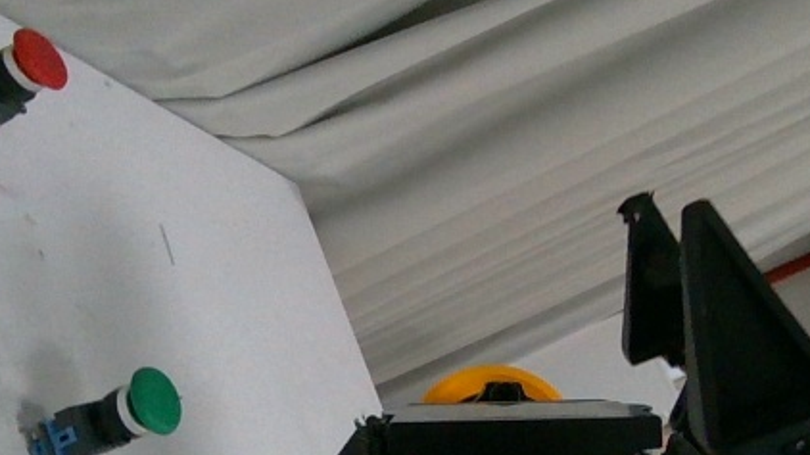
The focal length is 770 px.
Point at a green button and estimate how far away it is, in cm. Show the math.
Pixel: (156, 407)
Edges: (155, 369), (155, 432)
Size in pixels = 432 - 369 = 63 px
Physical size ≈ 3.4 cm
Distance = focal length × physical size / size in pixels = 770 × 3.4 / 63 = 41.6 cm
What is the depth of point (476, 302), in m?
1.486
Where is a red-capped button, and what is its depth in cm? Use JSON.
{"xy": [37, 56], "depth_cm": 43.8}
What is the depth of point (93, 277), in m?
0.522
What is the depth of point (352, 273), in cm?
116.9
